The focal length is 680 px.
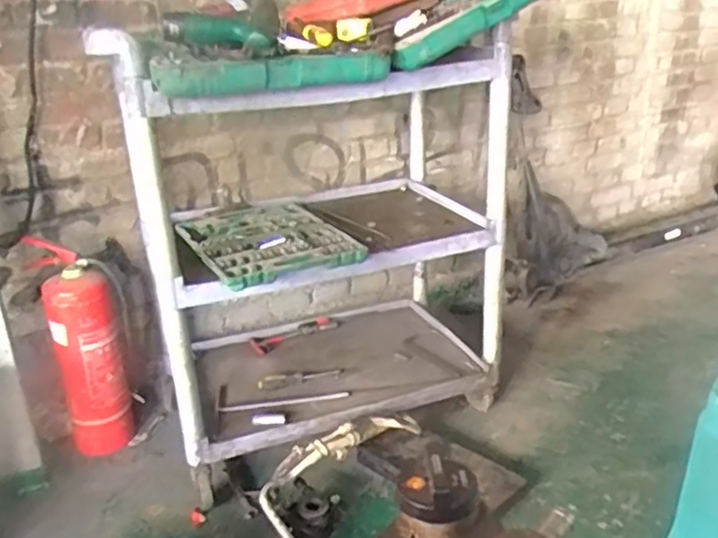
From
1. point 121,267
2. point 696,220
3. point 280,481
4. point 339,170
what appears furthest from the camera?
point 696,220

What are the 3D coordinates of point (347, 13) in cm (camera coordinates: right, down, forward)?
(-2.0, -45.4, 120.2)

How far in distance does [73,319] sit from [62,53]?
1.721 ft

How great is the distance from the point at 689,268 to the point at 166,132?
159.4 cm

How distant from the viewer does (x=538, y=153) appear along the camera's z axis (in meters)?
2.02

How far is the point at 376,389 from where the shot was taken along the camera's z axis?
1.45 meters

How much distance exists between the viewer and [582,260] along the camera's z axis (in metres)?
1.94

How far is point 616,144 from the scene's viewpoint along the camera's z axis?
2.25 meters

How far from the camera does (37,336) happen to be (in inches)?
56.62

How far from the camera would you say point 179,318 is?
1198 millimetres

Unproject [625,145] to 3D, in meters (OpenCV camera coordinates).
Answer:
(0.890, -0.414, 2.259)

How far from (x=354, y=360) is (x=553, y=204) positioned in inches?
30.42

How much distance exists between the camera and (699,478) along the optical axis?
0.79 meters

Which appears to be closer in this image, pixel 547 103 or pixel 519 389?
pixel 519 389

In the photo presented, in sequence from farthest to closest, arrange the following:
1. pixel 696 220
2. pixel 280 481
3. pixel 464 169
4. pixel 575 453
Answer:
pixel 696 220, pixel 464 169, pixel 575 453, pixel 280 481

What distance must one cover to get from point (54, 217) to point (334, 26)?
686 mm

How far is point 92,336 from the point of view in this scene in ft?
4.52

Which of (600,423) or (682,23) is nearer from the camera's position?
(600,423)

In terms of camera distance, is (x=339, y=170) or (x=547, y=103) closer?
(x=339, y=170)

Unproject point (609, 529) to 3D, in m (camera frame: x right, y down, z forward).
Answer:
(0.433, 0.450, 1.171)

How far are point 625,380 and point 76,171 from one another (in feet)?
4.41

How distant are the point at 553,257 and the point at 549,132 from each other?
40.4 cm

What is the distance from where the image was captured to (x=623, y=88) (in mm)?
2184
